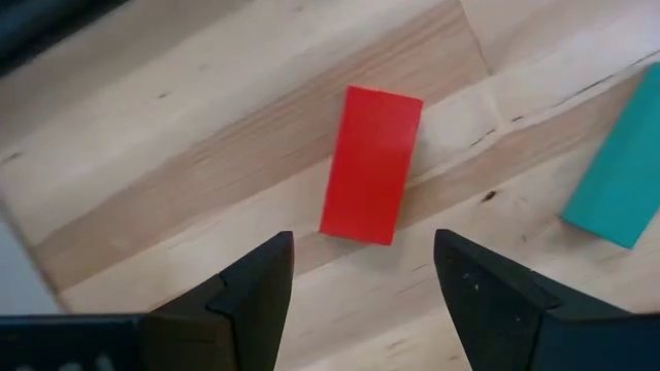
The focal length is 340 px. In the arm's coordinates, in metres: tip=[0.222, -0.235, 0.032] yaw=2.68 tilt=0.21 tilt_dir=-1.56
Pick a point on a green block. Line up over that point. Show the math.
Green block: at (626, 191)
Spot straight below the gripper: (368, 219)
Offset right in the image ≈ 0.108 m
Offset up in the image ≈ 0.012 m
Image right, in the arm's axes = (cos(yaw), sin(yaw)) = (cos(2.68), sin(2.68)) = (-0.895, 0.445)
Image up, in the arm's axes = (-sin(yaw), cos(yaw)) = (-0.445, -0.895)
Move = offset right × image right + offset up × image up = 0.108 × (-0.895, 0.445) + 0.012 × (-0.445, -0.895) = (-0.102, 0.037) m
New position = tip + move = (0.222, -0.235) + (-0.102, 0.037) = (0.120, -0.198) m
Length of the move = √((-0.102)² + 0.037²) = 0.109 m
Lined up before moving (within 0.02 m)? 0.109 ≥ 0.02, so no
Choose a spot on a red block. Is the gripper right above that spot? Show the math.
Red block: at (372, 164)
Spot straight below the gripper: (368, 219)
Offset right in the image ≈ 0.001 m
Offset up in the image ≈ 0.023 m
Image right, in the arm's axes = (cos(yaw), sin(yaw)) = (cos(2.68), sin(2.68)) = (-0.895, 0.445)
Image up, in the arm's axes = (-sin(yaw), cos(yaw)) = (-0.445, -0.895)
Move = offset right × image right + offset up × image up = 0.001 × (-0.895, 0.445) + 0.023 × (-0.445, -0.895) = (-0.011, -0.020) m
New position = tip + move = (0.222, -0.235) + (-0.011, -0.020) = (0.211, -0.255) m
Length of the move = √((-0.011)² + (-0.020)²) = 0.023 m
Lined up (within 0.02 m)? 0.023 ≥ 0.02, so no
